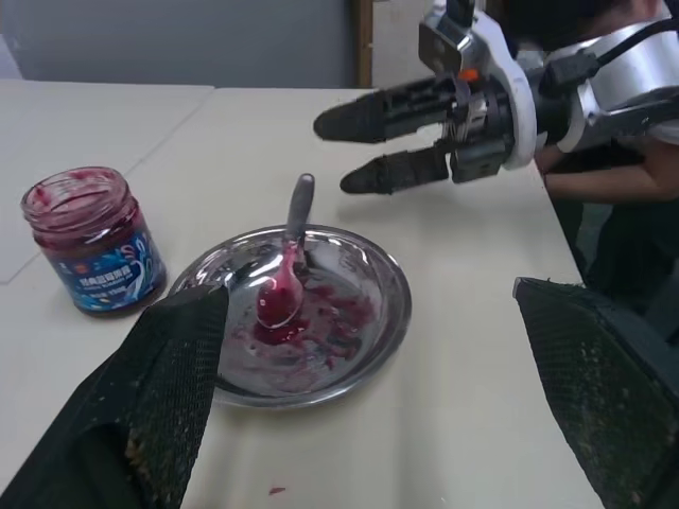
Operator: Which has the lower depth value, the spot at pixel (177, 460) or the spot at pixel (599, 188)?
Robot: The spot at pixel (177, 460).
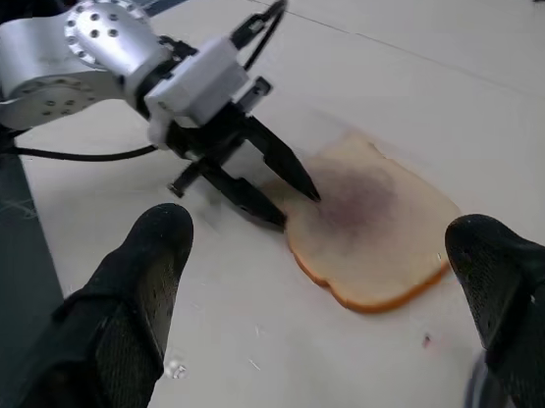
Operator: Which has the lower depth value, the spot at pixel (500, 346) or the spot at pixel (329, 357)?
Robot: The spot at pixel (500, 346).
